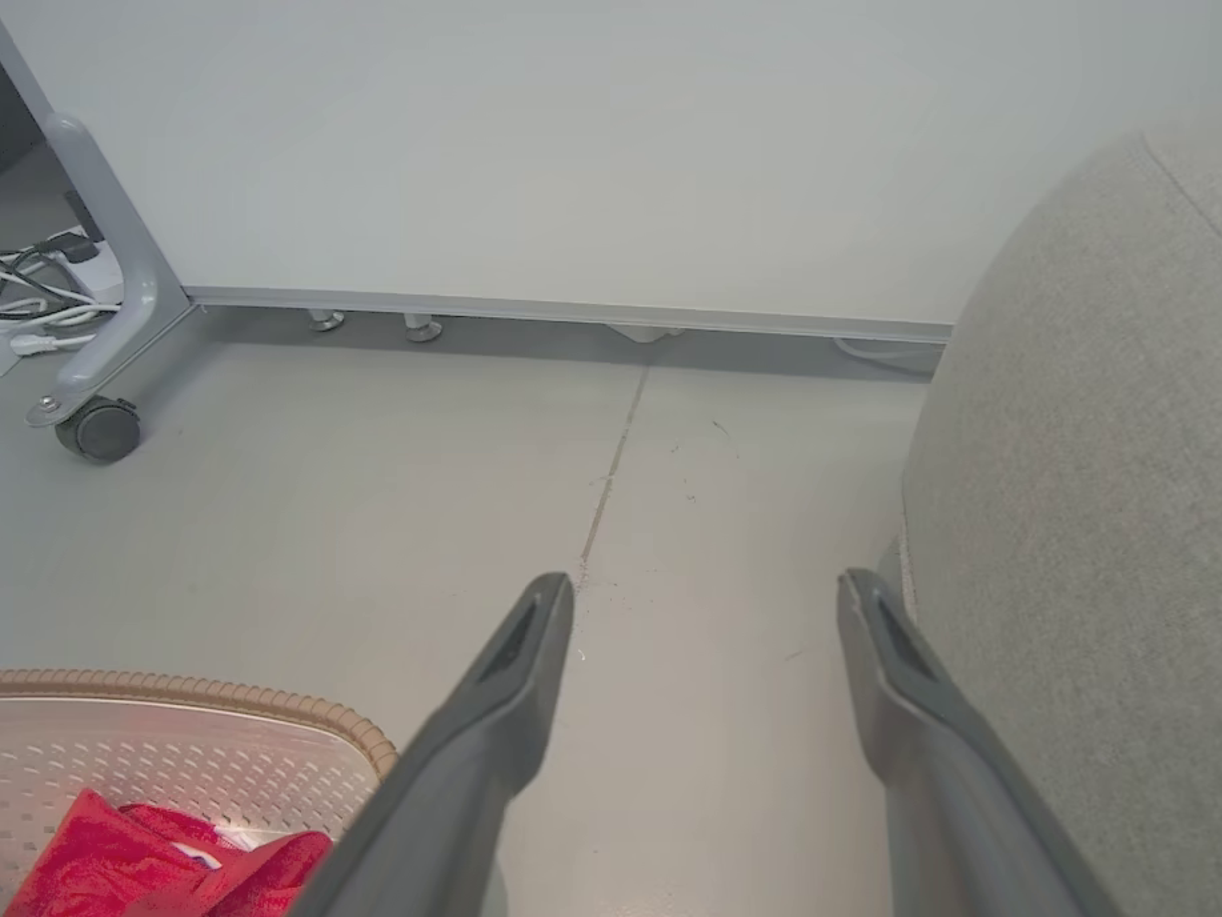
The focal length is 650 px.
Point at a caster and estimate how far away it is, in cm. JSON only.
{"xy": [97, 429], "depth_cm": 56.1}
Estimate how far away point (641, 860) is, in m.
0.356
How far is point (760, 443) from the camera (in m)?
0.585
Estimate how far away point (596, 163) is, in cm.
52.6
